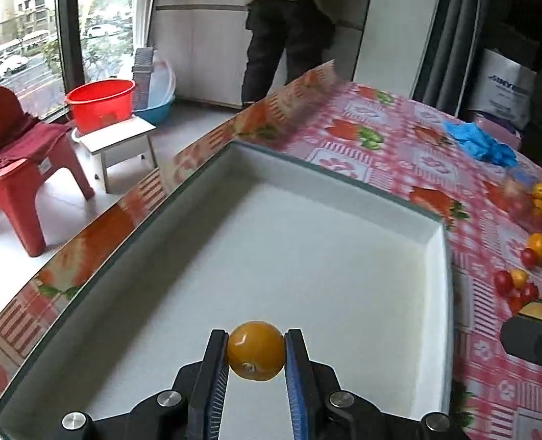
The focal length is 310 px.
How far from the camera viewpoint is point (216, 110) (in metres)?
1.79

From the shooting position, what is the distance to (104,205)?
1.10 meters

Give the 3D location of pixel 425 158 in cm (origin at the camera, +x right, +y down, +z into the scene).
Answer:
(23.2, -9.8, 42.9)

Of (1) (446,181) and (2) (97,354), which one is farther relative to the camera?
(1) (446,181)

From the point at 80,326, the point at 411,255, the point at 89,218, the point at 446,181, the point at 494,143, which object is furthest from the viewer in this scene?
the point at 89,218

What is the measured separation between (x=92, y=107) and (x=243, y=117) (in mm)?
1160

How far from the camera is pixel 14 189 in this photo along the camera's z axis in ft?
2.40

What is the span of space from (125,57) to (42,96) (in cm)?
56.1

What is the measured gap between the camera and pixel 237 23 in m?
1.37

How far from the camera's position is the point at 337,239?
26.1 centimetres

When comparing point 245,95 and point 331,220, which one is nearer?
point 331,220

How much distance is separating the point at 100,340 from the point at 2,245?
3.806 ft

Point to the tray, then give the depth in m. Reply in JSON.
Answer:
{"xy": [422, 216], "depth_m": 0.262}

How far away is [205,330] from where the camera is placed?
7.16 inches

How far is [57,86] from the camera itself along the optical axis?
1359 millimetres

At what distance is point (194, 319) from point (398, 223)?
19.8 centimetres

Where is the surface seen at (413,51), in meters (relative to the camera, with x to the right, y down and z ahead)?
(0.606, -0.736, 1.109)

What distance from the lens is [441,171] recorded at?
1.338ft
